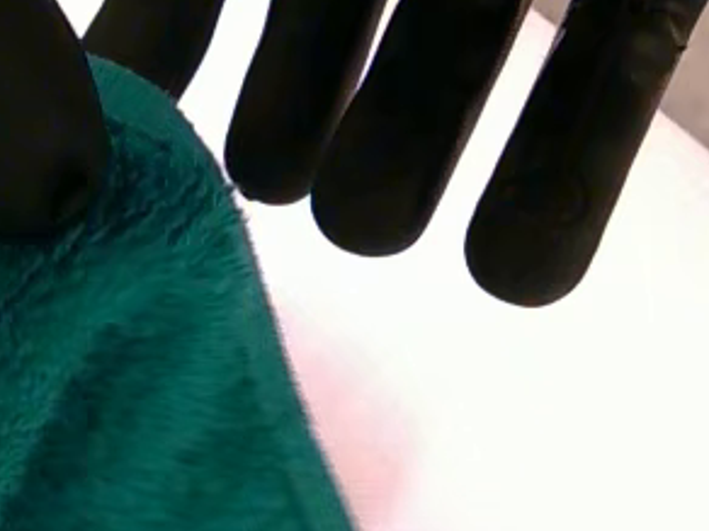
Operator: How far off is the surface at (596, 476) from whoever took this picture in centimetres?
Robot: 33.5cm
Operator: Tell me how much more distant the surface at (685, 255) is than the surface at (343, 386). Measure in centimetres.
Robot: 20.4cm
Operator: Could you check if the surface at (659, 454) is closer to the camera than 49cm? True or false?
Robot: true
Operator: what depth is the surface at (292, 209) at
Measure in centimetres.
Robot: 35.0cm
Operator: camera to the surface at (389, 483) distance pls
Measure in centimetres.
Robot: 28.2cm
Operator: What is the true 3D distance from the surface at (685, 255) to the surface at (292, 209) in centimetres?
Robot: 24.3cm
